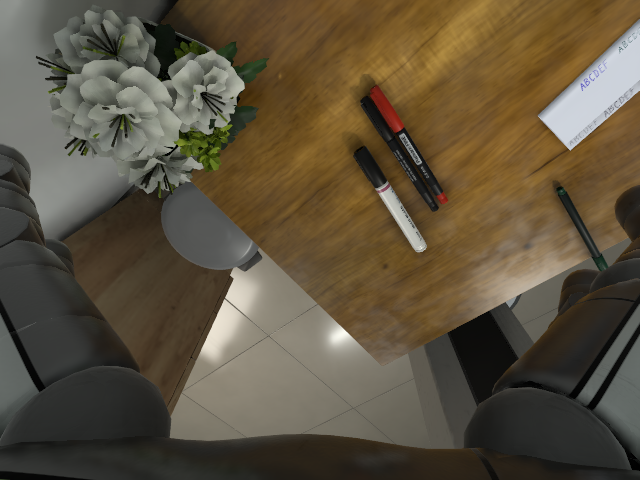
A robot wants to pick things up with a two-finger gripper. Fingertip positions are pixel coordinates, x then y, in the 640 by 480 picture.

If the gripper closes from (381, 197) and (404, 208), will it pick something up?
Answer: No

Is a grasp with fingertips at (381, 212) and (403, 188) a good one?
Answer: Yes

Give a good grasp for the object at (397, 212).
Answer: [[377, 209], [407, 191]]

